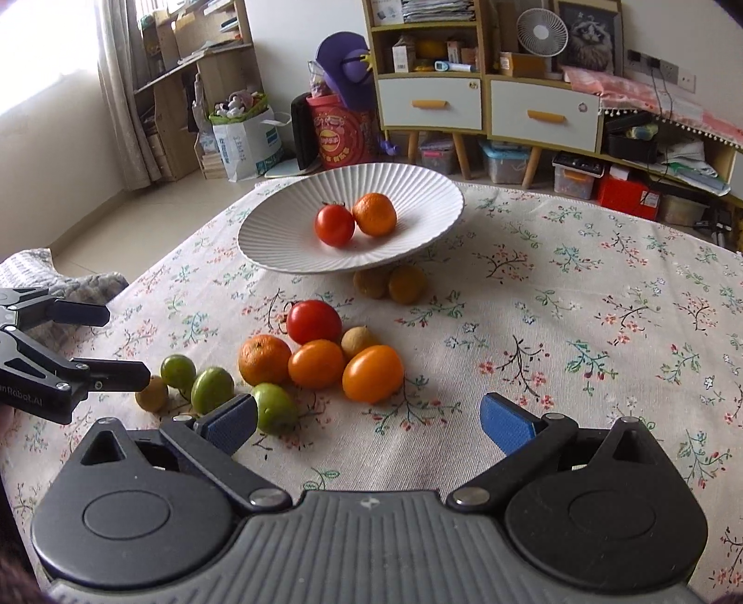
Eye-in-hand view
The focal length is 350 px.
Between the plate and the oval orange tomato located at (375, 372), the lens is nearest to the oval orange tomato.
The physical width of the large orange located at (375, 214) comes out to 36 millimetres.
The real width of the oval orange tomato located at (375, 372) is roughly 37 millimetres.
